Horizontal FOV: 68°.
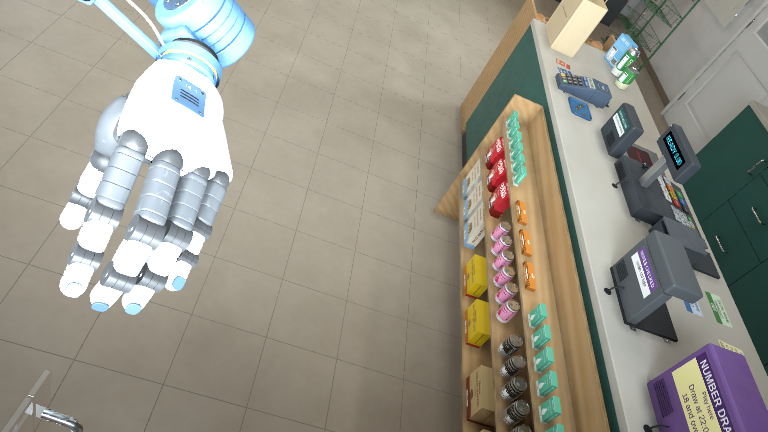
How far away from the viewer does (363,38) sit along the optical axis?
13.735 feet

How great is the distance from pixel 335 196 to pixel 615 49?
1.782m

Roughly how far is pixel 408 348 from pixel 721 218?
2609 millimetres

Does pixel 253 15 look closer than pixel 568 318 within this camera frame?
No

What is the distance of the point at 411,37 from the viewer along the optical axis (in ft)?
14.801

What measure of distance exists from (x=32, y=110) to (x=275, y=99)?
1.220 m

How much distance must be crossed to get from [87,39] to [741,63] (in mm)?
4962

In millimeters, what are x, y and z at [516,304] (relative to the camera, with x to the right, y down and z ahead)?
(480, 320, 2065)

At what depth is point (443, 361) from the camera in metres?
2.539

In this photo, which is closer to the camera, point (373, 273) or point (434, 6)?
point (373, 273)

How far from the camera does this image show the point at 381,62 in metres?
4.062

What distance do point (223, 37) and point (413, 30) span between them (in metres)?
4.226

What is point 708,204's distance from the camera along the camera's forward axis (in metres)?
4.000

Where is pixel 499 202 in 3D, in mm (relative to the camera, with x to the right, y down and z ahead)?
(497, -58, 2453)

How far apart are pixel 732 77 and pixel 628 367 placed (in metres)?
4.275

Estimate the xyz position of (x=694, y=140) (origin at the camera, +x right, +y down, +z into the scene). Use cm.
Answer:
(274.6, -66.8, 504.4)

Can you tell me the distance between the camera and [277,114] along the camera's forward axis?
3209 mm

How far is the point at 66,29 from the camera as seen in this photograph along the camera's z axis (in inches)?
116.91

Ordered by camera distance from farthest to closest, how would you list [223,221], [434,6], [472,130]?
1. [434,6]
2. [472,130]
3. [223,221]

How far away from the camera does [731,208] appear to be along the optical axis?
3795mm

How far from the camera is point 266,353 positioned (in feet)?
7.280

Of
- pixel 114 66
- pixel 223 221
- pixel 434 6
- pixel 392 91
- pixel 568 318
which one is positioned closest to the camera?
pixel 568 318

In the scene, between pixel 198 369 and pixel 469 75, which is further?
pixel 469 75
